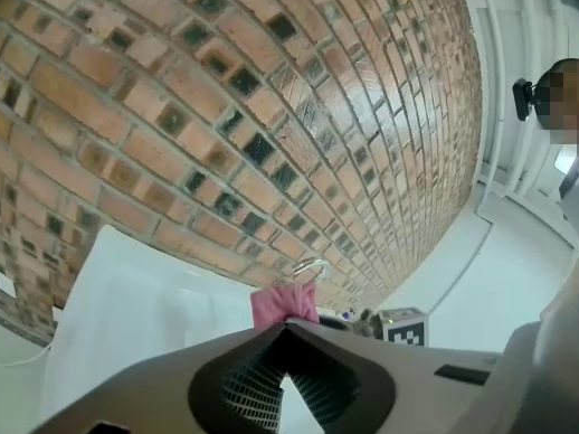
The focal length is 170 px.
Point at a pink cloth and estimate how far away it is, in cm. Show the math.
Location: (279, 303)
Opposite edges: (251, 308), (315, 302)
Size in pixels = √((315 − 251)² + (308 − 302)²) = 64 px
Actual size ≈ 9.6 cm
Depth = focal length × actual size / size in pixels = 170 × 9.6 / 64 = 25.5 cm
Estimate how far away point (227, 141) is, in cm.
26.1
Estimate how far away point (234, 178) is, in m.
0.304
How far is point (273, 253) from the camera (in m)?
0.459
